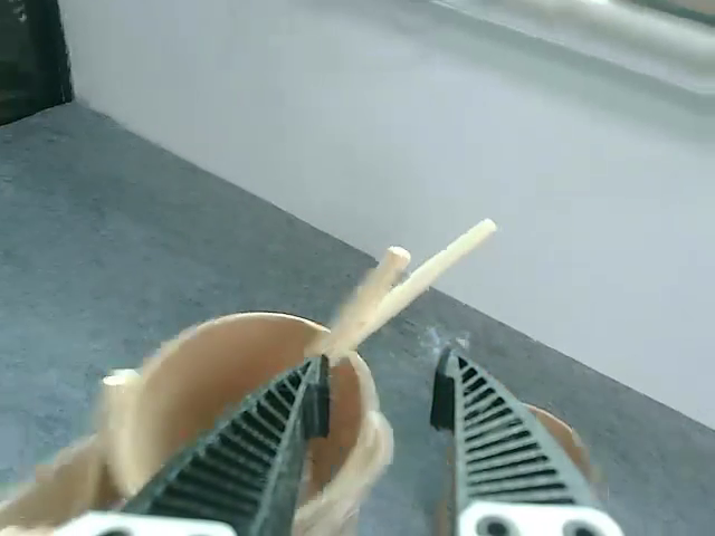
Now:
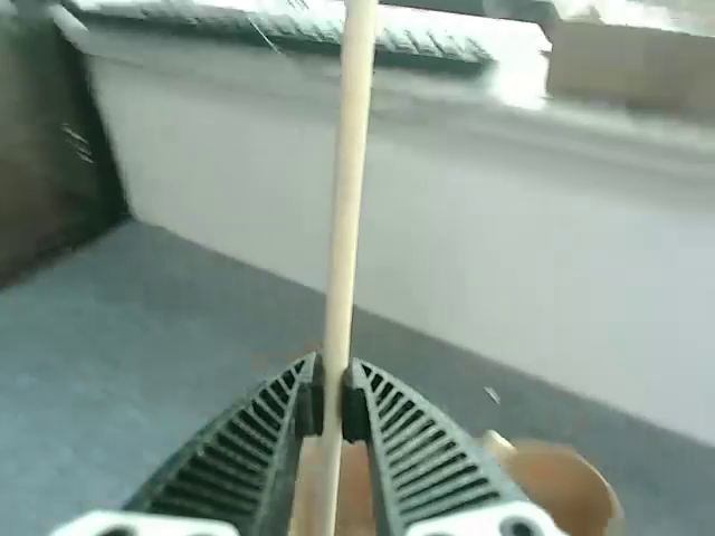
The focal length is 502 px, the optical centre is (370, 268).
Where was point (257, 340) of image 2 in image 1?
[205, 259]
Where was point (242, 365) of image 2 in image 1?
[184, 286]
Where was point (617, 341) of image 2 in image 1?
[610, 310]
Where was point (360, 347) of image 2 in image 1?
[323, 283]
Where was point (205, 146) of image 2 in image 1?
[165, 19]
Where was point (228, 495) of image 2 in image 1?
on the gripper
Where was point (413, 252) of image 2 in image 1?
[399, 183]
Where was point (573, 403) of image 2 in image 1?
[551, 372]
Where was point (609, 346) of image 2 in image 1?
[599, 315]
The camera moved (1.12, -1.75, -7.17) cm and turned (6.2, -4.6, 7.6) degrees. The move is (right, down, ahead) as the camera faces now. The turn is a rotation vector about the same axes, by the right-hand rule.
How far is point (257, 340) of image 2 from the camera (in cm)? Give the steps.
Same point in image 1: (205, 259)
Lens distortion: small
Corrected for the turn = (205, 259) rotated by (-6.2, 4.6, -7.6) degrees = (251, 332)
Shift in y = 332 - 340 = -8 px, too small to triangulate
Depth: about 56.5 cm
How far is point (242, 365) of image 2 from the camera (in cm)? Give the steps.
Same point in image 1: (184, 286)
Lens distortion: small
Corrected for the turn = (184, 286) rotated by (-6.2, 4.6, -7.6) degrees = (234, 361)
Shift in x = 234 - 242 = -8 px, too small to triangulate
Depth: about 53.2 cm
